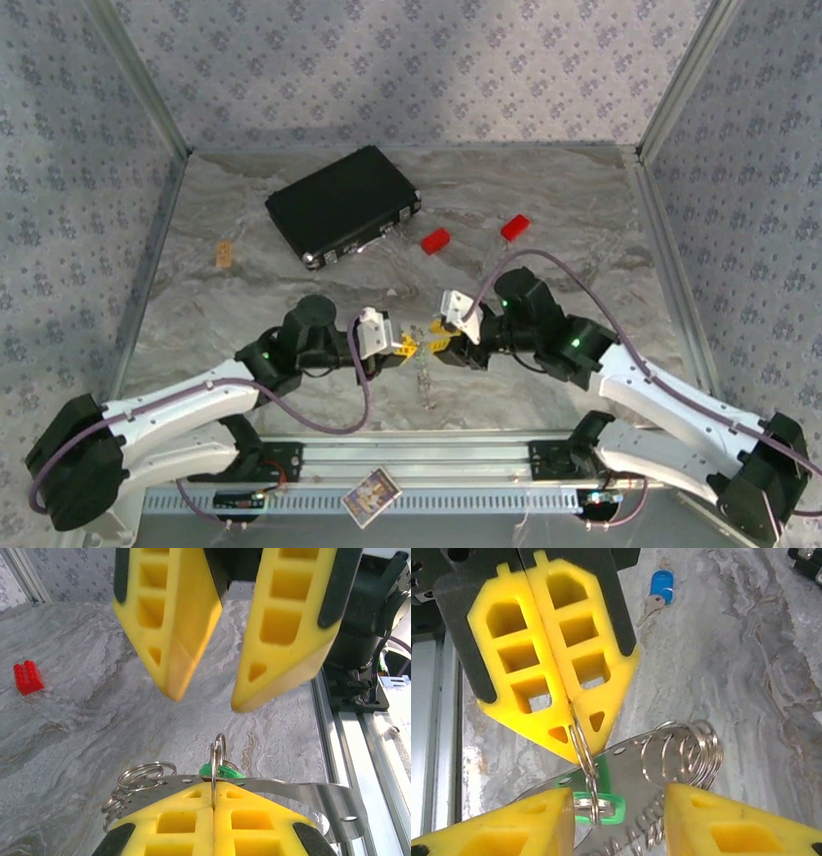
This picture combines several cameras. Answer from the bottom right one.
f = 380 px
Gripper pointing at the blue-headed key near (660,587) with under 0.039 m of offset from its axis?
nope
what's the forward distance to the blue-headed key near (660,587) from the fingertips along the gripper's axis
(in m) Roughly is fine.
approximately 0.31 m
